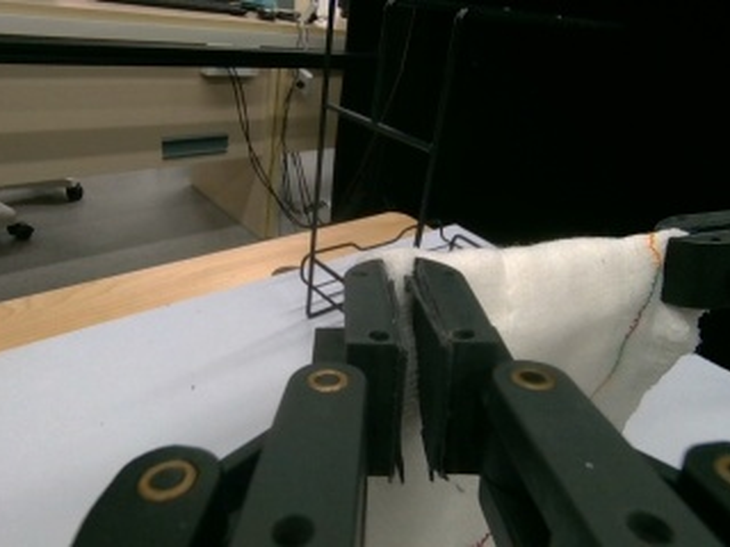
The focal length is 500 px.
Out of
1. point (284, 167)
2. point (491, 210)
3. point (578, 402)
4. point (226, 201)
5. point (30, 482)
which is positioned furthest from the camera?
point (226, 201)

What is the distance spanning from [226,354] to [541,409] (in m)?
0.354

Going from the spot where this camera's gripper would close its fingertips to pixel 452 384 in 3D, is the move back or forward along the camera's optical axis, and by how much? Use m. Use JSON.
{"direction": "back", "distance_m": 0.036}

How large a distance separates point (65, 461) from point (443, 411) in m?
0.295

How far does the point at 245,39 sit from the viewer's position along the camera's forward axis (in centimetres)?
141.5

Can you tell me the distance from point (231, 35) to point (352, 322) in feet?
4.964

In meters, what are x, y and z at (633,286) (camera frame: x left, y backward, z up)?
(-0.086, -0.162, -0.004)

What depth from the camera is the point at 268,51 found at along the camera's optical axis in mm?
1131

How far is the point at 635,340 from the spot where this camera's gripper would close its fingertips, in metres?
0.105

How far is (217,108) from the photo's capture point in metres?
1.478

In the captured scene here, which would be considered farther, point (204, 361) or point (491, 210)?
point (491, 210)

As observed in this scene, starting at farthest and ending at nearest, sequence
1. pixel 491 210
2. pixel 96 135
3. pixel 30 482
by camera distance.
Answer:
pixel 491 210
pixel 96 135
pixel 30 482

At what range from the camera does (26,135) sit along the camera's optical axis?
46.57 inches

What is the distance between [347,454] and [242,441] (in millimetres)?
290

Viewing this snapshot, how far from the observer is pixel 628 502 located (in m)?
0.049

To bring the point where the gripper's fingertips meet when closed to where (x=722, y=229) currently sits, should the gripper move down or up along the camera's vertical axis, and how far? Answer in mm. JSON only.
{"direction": "up", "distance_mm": 22}

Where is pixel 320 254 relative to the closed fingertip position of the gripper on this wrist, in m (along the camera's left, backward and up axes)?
(0.058, -0.467, 0.030)

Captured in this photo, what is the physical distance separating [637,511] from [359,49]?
1.521 meters

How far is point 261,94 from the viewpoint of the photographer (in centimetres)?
154.3

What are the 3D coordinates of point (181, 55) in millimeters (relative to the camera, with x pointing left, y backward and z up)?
(380, -1006, 450)

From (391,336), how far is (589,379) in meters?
0.119

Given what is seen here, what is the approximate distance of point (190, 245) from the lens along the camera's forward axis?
1721 millimetres

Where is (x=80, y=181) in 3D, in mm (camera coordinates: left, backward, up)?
(1180, -2006, 384)

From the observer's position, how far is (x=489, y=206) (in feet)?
4.842

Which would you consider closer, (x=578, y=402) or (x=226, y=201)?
(x=578, y=402)

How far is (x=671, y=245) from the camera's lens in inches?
6.22

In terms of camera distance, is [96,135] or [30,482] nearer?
[30,482]
